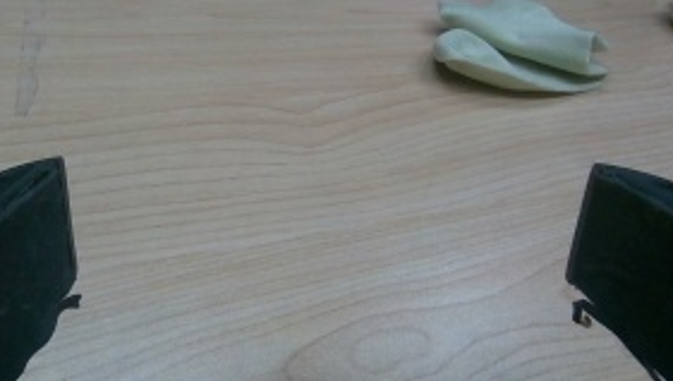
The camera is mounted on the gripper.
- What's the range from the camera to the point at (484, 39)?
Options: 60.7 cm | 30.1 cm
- 30.1 cm
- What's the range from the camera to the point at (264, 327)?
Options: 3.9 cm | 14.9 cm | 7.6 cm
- 14.9 cm
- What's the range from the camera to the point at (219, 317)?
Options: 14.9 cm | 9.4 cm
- 14.9 cm
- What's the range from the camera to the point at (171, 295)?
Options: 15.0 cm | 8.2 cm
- 15.0 cm
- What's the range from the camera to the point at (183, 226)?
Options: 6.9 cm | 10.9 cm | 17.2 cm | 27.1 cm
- 17.2 cm
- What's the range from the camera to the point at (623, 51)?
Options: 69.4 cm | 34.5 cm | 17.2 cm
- 34.5 cm
